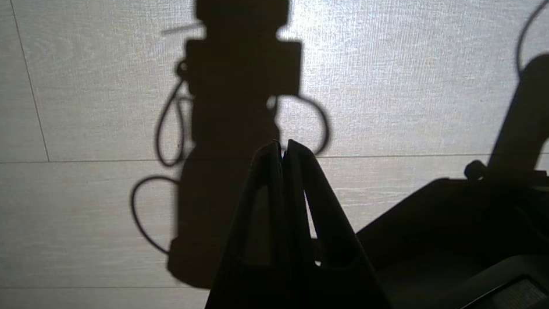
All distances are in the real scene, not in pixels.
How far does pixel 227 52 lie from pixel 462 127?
0.957 feet

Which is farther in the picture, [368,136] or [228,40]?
[368,136]

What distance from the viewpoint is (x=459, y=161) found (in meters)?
0.481

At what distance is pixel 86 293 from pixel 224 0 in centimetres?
44.9

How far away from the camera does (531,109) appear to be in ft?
1.518

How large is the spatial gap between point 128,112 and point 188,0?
0.144 metres

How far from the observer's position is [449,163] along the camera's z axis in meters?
0.481

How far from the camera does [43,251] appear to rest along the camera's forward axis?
50.5 cm

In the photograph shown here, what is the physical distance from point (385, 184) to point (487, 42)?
193mm

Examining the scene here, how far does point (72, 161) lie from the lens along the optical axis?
459 mm

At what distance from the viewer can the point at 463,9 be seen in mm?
421

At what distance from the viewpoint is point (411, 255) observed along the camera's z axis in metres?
0.524

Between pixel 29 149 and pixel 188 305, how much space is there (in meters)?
0.305

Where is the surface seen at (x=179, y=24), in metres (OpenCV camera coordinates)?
(-0.103, -0.141, 0.411)

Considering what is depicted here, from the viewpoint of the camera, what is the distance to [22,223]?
489 mm

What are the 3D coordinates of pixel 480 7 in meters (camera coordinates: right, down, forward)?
(0.217, -0.155, 0.421)

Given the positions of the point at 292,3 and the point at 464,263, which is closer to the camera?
the point at 292,3

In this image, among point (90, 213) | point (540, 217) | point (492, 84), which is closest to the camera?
point (540, 217)

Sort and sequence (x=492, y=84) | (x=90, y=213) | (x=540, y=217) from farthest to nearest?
(x=90, y=213)
(x=492, y=84)
(x=540, y=217)

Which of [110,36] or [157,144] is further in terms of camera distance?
[157,144]

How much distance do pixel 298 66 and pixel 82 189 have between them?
31.4cm

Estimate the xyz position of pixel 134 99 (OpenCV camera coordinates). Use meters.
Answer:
(-0.165, -0.064, 0.436)

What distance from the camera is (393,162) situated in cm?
47.8
